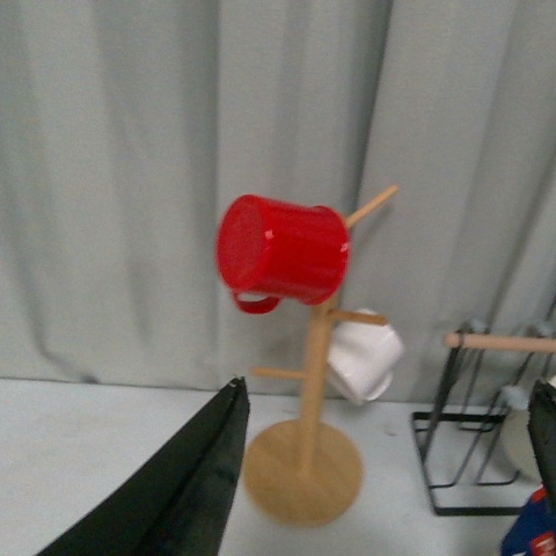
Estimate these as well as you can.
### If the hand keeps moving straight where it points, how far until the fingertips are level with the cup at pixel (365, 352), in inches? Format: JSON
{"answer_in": 10.3}

